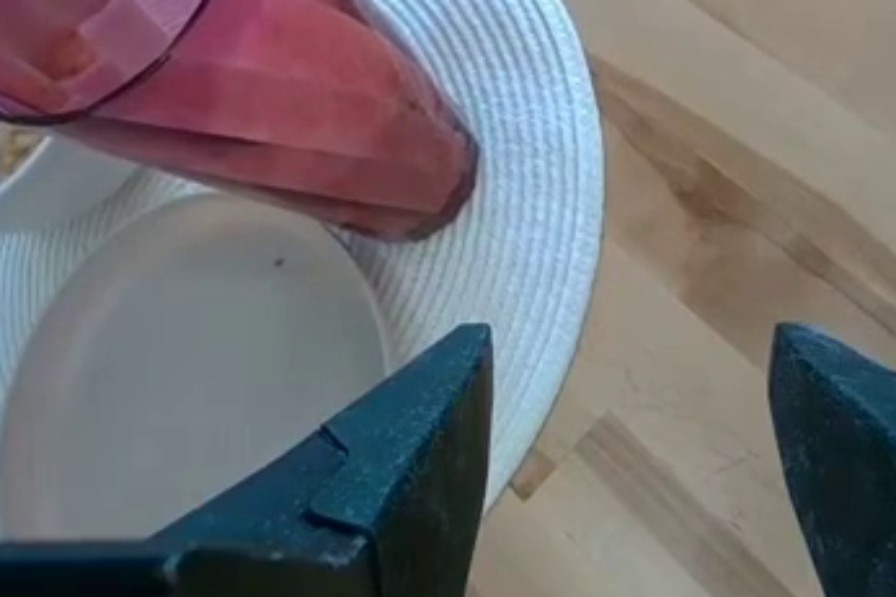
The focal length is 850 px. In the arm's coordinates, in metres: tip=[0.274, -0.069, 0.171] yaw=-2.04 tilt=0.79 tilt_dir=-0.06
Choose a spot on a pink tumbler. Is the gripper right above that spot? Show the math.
Pink tumbler: at (153, 73)
Where the gripper would land: (819, 467)
Gap right in the picture ≈ -0.115 m
Gap up in the picture ≈ 0.075 m
Picture right, in the arm's axes = (cos(yaw), sin(yaw)) = (cos(-2.04), sin(-2.04)) = (-0.452, -0.892)
Picture up, in the arm's axes = (-sin(yaw), cos(yaw)) = (0.892, -0.452)
Move = gap right * picture right + gap up * picture up = -0.115 * (-0.452, -0.892) + 0.075 * (0.892, -0.452) = (0.119, 0.069) m
New position = tip + move = (0.274, -0.069) + (0.119, 0.069) = (0.393, 0.000) m
Length of the move = sqrt(0.119^2 + 0.069^2) = 0.138 m
Lined up (within 0.02 m)? 0.138 >= 0.02, so no
